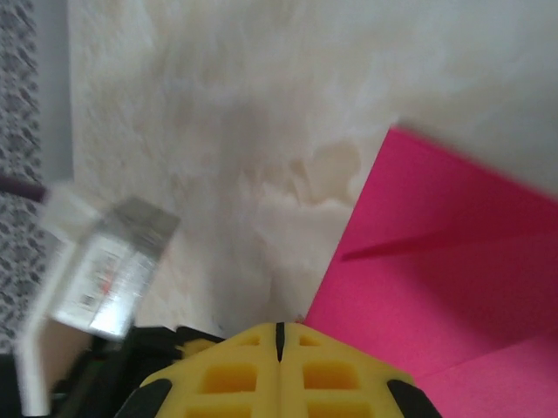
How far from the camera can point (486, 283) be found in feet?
0.333

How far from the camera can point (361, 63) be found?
130 millimetres

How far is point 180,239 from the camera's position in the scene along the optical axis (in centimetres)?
25.8

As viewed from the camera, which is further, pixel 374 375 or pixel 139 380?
pixel 139 380

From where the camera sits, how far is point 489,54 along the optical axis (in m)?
0.098

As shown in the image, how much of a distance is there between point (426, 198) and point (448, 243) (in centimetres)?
1.6

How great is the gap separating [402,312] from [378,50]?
0.314 ft

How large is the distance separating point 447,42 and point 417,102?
0.019 meters

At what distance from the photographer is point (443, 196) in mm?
110

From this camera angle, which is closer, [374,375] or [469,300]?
[374,375]

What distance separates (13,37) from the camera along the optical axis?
0.508m

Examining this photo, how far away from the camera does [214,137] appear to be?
0.213 metres

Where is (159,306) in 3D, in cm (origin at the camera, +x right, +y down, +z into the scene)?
(-10.3, 8.1, 29.6)

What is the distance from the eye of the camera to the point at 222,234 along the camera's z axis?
0.212 meters

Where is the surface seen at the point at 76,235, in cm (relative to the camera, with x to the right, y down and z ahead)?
(-6.7, 0.8, 11.2)

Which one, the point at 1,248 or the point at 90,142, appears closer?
the point at 90,142

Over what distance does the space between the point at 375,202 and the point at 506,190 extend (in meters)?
0.044

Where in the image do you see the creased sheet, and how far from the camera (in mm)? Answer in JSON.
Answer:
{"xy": [453, 260], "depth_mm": 109}
